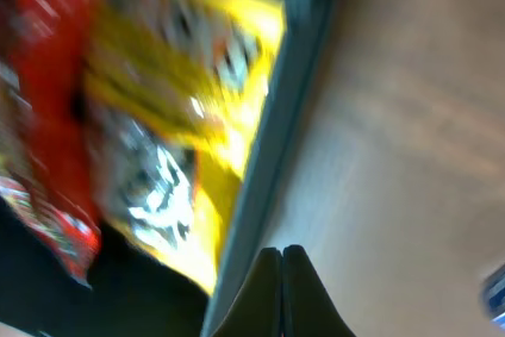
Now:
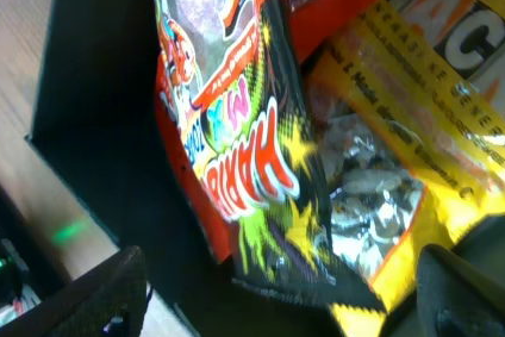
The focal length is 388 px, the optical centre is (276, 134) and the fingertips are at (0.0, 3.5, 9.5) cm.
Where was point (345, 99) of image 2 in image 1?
[107, 100]
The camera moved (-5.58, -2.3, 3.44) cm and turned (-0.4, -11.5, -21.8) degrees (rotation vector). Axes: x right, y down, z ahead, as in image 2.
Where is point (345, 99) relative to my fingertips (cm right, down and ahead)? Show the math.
In image 1: (107, 100)
Lens distortion: small
Corrected for the turn = (107, 100) rotated by (0.4, 11.5, 21.8) degrees = (215, 57)
Parallax in x = 215 - 345 = -130 px
Pixels from centre = 215 - 276 = -61 px
Depth = (focal length * move right - pixels from centre * move ahead) / parallax = (388 * (-5.58) - (-61) * 3.44) / (-130) = (-2165.04 - (-209.84)) / (-130) = -1955.2 / (-130) = 15.0 cm
Right of the camera = (x - centre x) * depth / focal length = (345 - 276) * 15.0 / 388 = 2.7 cm
Down from the camera = (y - centre y) * depth / focal length = (99 - 134) * 15.0 / 388 = -1.4 cm
From the fingertips = (right, down, depth) - fingertips = (2.7, -1.4, 15.0) - (0.0, 3.5, 9.5) = (2.7, -4.9, 5.5) cm
Would the fingertips close on that exact spot? no
